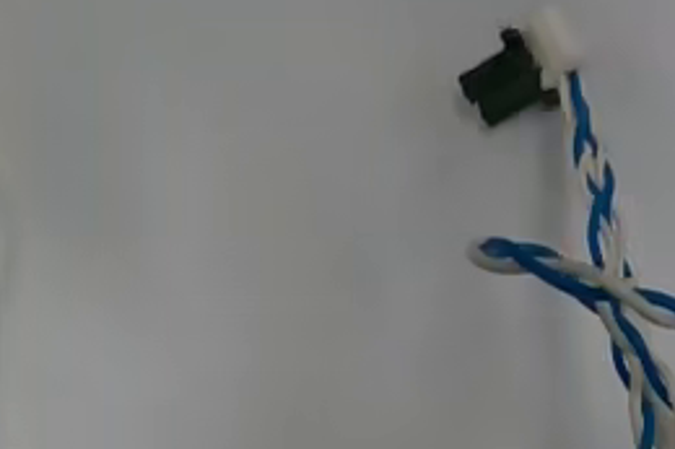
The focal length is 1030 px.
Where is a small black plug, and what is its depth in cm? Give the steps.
Location: (515, 76)
Opposite edges: (471, 103), (538, 64)
Span in the image = √((538 − 471)² + (103 − 64)²) = 78 px
Real span ≈ 1.0 cm
Distance from the camera = focal length × real span ÷ span in the image = 1030 × 1.0 ÷ 78 = 13.2 cm
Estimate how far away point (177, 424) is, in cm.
15.5
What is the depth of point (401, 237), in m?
0.146
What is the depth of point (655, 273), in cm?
14.5
